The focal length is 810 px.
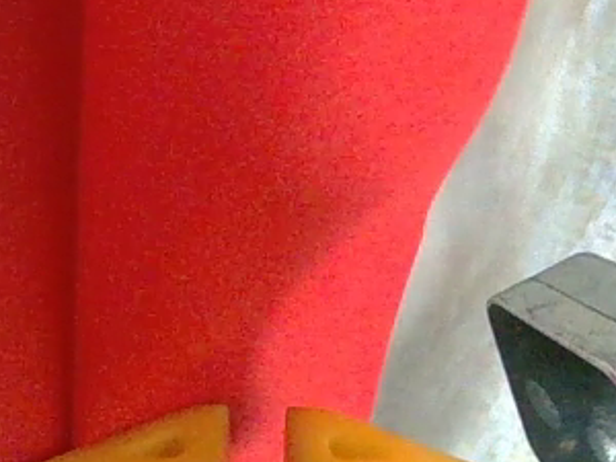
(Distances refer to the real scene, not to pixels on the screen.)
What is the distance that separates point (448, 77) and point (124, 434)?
2.28 inches

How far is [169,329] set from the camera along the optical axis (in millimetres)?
83

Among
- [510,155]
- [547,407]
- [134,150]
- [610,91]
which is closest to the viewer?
[134,150]

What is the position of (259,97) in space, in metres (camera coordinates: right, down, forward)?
(-0.005, -0.013, 0.080)

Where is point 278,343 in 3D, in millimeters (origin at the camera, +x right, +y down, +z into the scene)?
(-4, 13, 95)

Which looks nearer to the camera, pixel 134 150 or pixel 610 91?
pixel 134 150

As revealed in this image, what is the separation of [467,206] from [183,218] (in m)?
0.102

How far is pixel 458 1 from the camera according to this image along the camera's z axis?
0.099 m

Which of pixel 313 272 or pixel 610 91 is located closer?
pixel 313 272

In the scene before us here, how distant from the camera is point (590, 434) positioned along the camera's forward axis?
15.3 cm

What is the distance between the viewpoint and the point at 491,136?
173 millimetres

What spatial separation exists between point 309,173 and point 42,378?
35 mm

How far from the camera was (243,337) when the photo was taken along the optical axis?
9.1 centimetres

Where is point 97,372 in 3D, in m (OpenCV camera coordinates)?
(-0.021, 0.014, 0.079)

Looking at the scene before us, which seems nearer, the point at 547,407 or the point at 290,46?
the point at 290,46

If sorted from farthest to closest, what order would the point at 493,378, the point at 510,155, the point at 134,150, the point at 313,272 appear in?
1. the point at 493,378
2. the point at 510,155
3. the point at 313,272
4. the point at 134,150

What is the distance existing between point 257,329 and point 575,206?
21.0cm

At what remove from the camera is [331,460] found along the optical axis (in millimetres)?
78

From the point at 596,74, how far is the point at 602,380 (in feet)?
0.433

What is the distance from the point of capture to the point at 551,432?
6.58 inches

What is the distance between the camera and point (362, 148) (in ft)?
0.309

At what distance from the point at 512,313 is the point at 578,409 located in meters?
0.020

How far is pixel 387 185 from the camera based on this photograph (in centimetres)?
10.1
